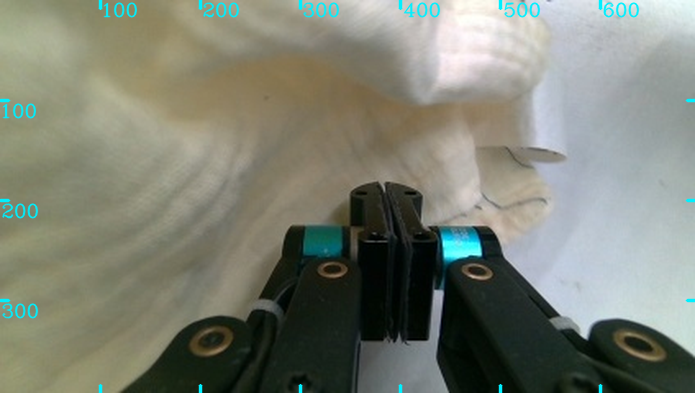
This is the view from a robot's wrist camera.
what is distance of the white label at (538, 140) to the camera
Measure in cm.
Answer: Around 12.0 cm
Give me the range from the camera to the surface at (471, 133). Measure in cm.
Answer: Around 13.1 cm
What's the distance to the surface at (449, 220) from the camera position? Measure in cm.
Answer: Around 12.8 cm
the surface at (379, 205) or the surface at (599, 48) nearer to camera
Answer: The surface at (379, 205)
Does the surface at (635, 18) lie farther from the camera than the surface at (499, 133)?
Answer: Yes
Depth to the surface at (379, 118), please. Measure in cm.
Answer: Around 13.9 cm
